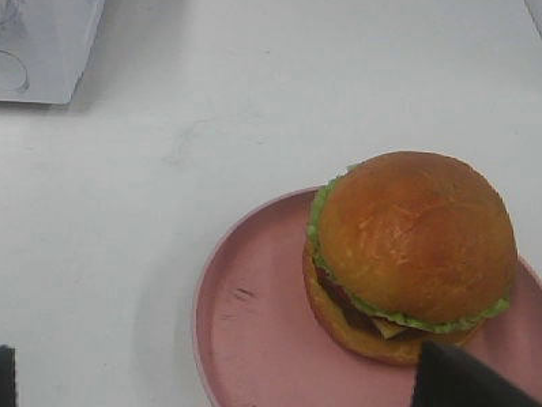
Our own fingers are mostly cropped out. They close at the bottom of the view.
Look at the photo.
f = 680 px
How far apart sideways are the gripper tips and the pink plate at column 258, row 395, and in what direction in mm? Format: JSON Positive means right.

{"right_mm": 27}

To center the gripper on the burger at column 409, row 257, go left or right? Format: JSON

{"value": "right"}

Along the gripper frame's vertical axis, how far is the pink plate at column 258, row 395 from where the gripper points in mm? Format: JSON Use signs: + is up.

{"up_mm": -149}

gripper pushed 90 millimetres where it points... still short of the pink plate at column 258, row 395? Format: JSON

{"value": true}

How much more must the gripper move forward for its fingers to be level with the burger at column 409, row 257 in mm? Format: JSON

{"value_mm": 182}

